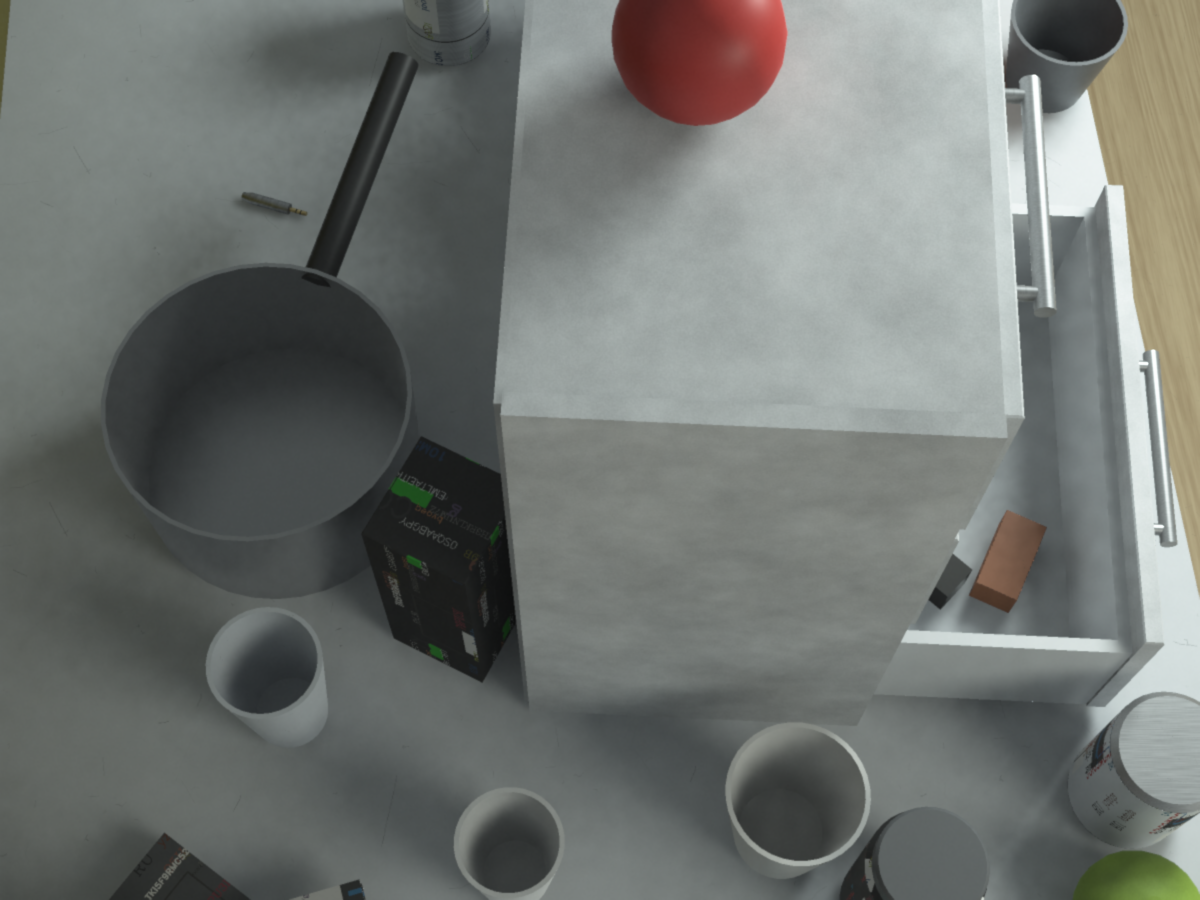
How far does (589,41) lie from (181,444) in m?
0.533

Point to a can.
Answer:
[1140,772]

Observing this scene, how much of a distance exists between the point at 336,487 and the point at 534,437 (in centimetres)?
48.2

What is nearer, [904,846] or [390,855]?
[904,846]

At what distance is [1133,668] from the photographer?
1081mm

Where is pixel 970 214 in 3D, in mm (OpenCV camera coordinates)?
(168, -107, 798)

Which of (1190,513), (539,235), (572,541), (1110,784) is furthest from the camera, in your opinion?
(1190,513)

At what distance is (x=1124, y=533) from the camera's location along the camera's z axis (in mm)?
1089

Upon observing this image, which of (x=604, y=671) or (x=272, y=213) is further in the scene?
(x=272, y=213)

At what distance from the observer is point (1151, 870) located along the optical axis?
1059mm

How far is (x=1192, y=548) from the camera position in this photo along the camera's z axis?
1929mm

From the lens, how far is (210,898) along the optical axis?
108.9 centimetres

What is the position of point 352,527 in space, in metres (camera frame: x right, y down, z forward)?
(-0.159, 0.050, 1.132)

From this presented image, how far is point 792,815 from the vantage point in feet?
3.722

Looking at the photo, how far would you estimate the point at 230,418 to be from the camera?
4.096ft

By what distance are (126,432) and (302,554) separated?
0.513 feet

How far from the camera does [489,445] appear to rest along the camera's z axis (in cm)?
124.6

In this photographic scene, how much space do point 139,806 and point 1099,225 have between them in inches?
29.17
